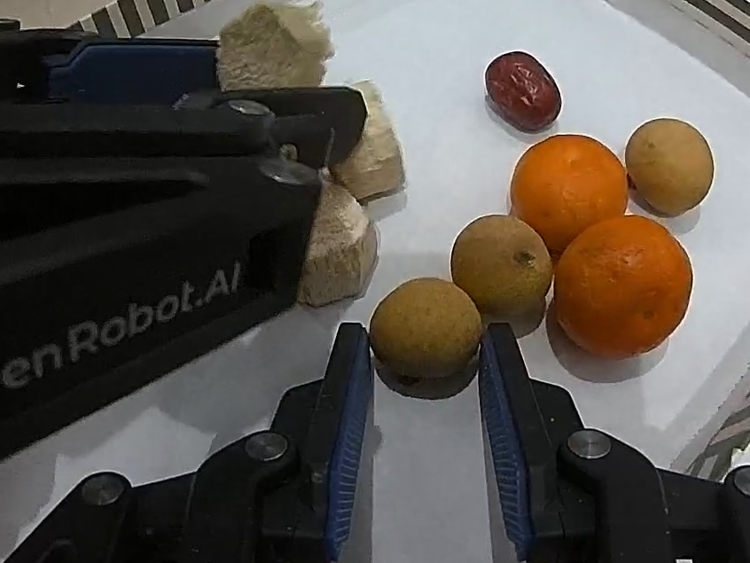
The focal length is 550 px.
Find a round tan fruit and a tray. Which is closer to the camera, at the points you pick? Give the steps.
Round tan fruit: pixel (425, 326), depth ≈ 11.4 cm
Tray: pixel (748, 19), depth ≈ 17.3 cm
Comparison: 11.4 < 17.3
Closer: round tan fruit
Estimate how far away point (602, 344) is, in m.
0.12
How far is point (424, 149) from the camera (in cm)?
16.9
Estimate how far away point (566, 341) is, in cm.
13.2
